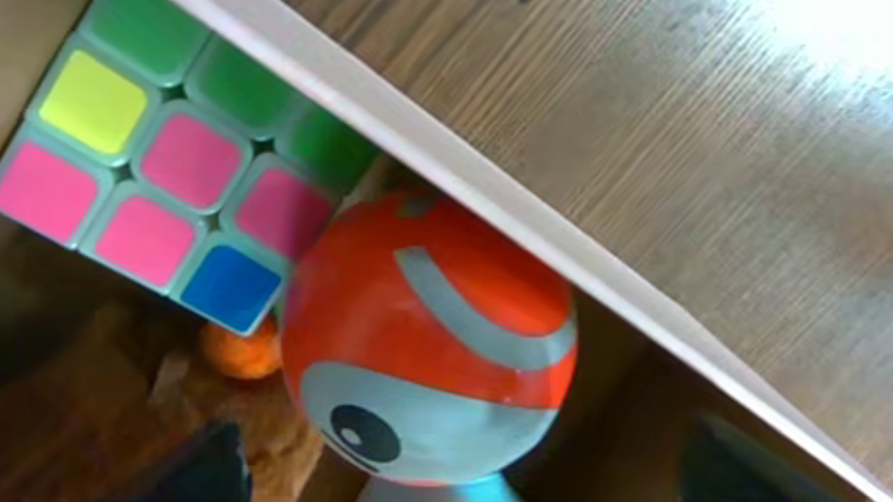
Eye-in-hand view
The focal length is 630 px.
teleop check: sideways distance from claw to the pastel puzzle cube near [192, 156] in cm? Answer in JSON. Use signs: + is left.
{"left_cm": 5.1}

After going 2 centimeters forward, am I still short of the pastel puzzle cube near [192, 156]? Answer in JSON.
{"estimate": true}

